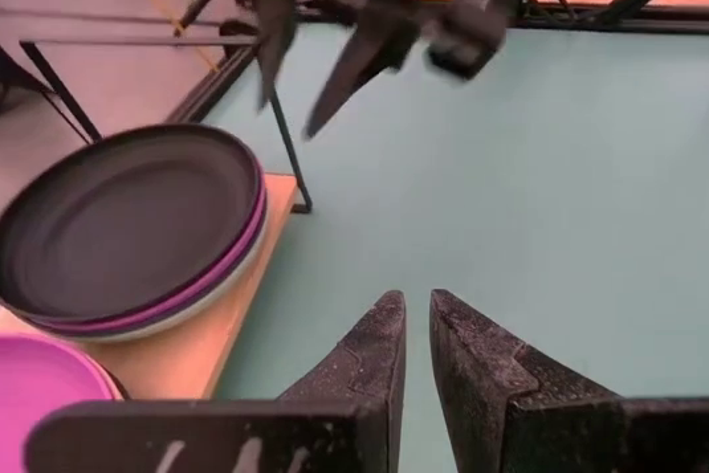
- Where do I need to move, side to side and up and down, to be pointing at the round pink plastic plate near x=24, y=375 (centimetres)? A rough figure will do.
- left: 23 cm / down: 11 cm
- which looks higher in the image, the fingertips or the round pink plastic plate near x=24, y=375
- the fingertips
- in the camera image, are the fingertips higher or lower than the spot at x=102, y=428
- higher
